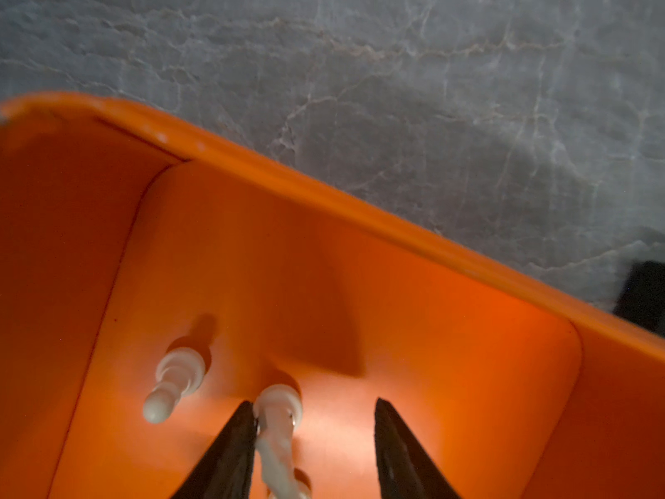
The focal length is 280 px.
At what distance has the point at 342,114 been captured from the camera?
9.8cm

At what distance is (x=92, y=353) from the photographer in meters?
0.091

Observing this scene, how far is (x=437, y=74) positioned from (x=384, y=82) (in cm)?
1.9

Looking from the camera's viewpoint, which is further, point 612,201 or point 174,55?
point 612,201

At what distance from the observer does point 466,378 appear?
0.114 meters

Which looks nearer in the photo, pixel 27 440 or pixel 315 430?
pixel 27 440

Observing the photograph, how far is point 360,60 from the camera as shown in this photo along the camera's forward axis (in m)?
0.097

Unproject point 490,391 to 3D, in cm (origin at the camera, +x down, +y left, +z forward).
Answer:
(5.4, -6.3, 11.6)

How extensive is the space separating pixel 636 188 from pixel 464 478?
0.431 ft

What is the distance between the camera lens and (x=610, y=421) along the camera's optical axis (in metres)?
0.107

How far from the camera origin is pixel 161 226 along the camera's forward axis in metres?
0.090

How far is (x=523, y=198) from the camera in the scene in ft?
0.369

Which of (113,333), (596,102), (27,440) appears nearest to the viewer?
(27,440)

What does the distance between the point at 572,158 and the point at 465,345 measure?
0.259 feet

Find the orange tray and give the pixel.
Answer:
(309,190)

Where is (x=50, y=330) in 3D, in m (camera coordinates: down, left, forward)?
(0.019, 0.071, 0.065)

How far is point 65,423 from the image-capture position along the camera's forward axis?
8.9 cm

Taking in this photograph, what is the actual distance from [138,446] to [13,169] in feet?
0.327
